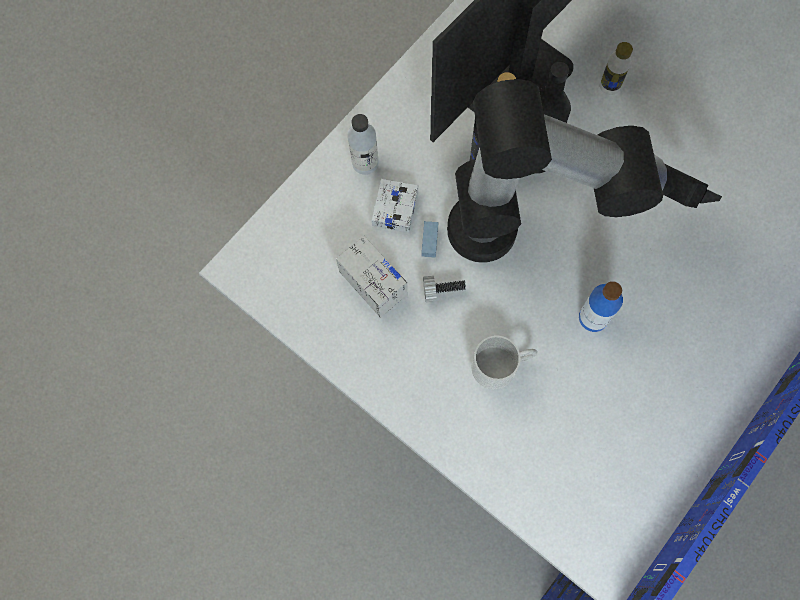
**Question:** Between the surface at <628, 171> and the monitor located at <489, 52>, which is further from where the shot was taken?
**Answer:** the monitor located at <489, 52>

**Question:** Estimate depth: the bottle located at <601, 306>. Use feet. A rough figure will do.
**Answer:** ~5 ft

**Question:** Could you estimate how far the box located at <372, 276> is from the camera (feet)? A rough figure will do.
**Answer:** ~5 ft

**Question:** Can you tell if the surface at <370, 269> is closer to the camera than the surface at <30, 470>? Answer yes or no.
**Answer:** yes

**Question:** Estimate the camera's range to the surface at <405, 220>. Use feet. A rough figure will do.
**Answer:** ~5 ft

**Question:** Find the distance between the surface at <464, 174> and the camera. Use feet. A rough figure will do.
**Answer:** ~5 ft

**Question:** Distance of the surface at <345, 167> from the lens (feet)? A rough figure will do.
**Answer:** ~5 ft

**Question:** What's the depth to the surface at <405, 186> (feet)? A rough figure will do.
**Answer:** ~5 ft

